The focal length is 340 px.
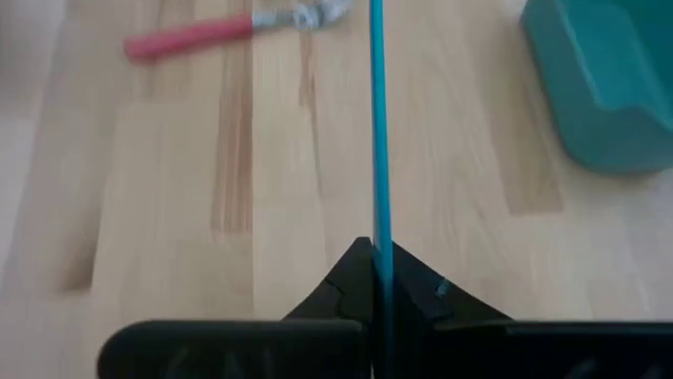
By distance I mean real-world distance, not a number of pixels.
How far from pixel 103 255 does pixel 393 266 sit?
20.3cm

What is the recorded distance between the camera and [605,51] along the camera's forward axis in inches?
12.45

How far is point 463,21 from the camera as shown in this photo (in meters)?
0.310

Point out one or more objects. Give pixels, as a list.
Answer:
- teal-handled fork (375, 125)

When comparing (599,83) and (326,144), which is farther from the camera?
(599,83)

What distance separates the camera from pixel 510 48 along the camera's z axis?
1.005 ft

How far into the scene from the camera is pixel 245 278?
0.213 metres

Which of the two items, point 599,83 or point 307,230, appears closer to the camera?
point 307,230

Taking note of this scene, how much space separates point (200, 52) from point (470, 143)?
0.223 m

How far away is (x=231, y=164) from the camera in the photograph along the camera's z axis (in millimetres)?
237

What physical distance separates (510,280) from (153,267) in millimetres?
234

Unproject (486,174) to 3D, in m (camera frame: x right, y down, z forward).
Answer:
(0.112, -0.012, 0.259)

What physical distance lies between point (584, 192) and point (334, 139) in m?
0.199

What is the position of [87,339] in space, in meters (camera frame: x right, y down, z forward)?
(-0.143, 0.085, 0.191)

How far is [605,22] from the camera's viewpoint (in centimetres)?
32.8

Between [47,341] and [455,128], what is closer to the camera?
[47,341]

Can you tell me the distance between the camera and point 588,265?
0.243 metres

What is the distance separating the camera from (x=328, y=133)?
255mm
